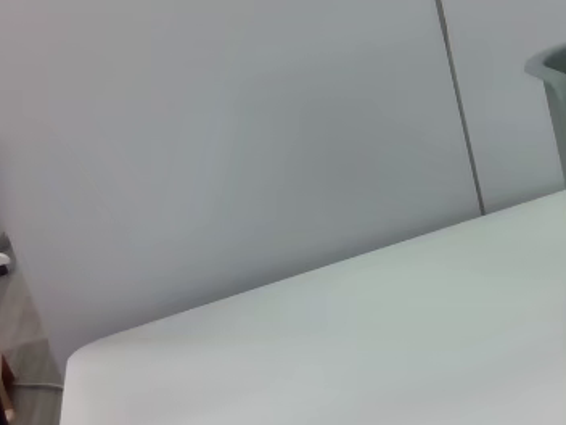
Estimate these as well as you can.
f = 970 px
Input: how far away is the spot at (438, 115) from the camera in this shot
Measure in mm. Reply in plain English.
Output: The spot at (438, 115) lies at roughly 859 millimetres from the camera.
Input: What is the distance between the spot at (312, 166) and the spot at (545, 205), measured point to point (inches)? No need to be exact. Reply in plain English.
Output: As the crow flies, the spot at (312, 166) to the spot at (545, 205) is 8 inches.
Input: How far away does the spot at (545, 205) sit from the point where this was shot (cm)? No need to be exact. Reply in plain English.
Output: From the lens, the spot at (545, 205) is about 86 centimetres away.
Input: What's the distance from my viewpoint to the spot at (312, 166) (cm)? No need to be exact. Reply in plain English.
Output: In camera coordinates, the spot at (312, 166) has a depth of 86 centimetres.
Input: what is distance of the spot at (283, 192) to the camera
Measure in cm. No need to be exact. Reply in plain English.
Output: From the viewpoint of this photo, the spot at (283, 192) is 86 centimetres away.
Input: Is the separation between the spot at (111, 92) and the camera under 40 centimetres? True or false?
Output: false
